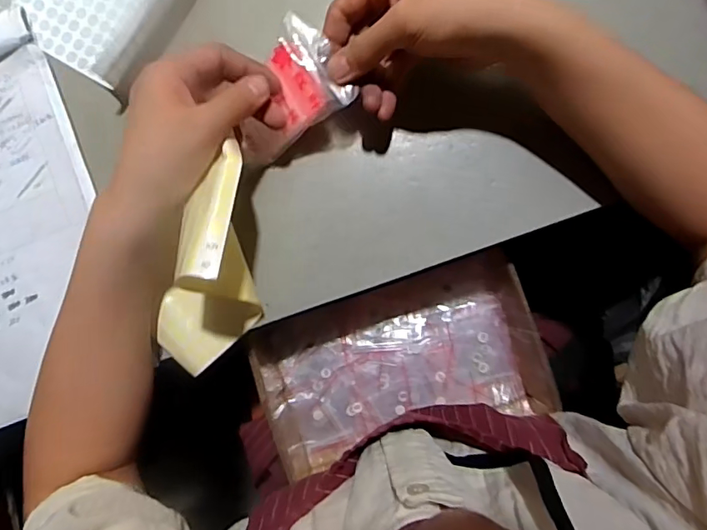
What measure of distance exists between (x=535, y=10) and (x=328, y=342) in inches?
13.23

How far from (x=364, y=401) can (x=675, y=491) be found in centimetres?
29.4

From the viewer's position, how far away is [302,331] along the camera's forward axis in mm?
511

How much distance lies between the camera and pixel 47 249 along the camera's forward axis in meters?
0.415

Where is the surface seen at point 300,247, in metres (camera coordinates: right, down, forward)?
(-0.044, -0.014, 0.419)

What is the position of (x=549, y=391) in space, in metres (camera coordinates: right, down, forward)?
(0.176, 0.114, 0.463)

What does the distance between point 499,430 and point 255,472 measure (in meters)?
0.325

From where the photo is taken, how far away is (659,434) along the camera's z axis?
0.274 m

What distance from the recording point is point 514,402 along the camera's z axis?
1.667 feet

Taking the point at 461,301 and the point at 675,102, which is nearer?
the point at 675,102

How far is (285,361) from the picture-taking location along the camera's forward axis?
20.41 inches

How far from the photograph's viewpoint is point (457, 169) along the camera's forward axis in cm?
41.0

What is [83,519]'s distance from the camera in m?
0.303

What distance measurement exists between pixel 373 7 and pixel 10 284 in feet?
1.174

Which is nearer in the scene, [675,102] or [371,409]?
[675,102]

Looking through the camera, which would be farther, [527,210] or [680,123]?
[527,210]

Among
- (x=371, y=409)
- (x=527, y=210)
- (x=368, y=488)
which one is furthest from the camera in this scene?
(x=371, y=409)

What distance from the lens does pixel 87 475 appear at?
0.358m

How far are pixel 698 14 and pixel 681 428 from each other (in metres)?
0.332

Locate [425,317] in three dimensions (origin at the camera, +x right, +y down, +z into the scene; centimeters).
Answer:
(7.2, 5.2, 51.1)

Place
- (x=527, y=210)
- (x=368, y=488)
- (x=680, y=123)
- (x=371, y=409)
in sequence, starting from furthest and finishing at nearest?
(x=371, y=409)
(x=527, y=210)
(x=680, y=123)
(x=368, y=488)

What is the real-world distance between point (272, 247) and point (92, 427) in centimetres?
18.7

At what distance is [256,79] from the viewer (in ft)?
1.148
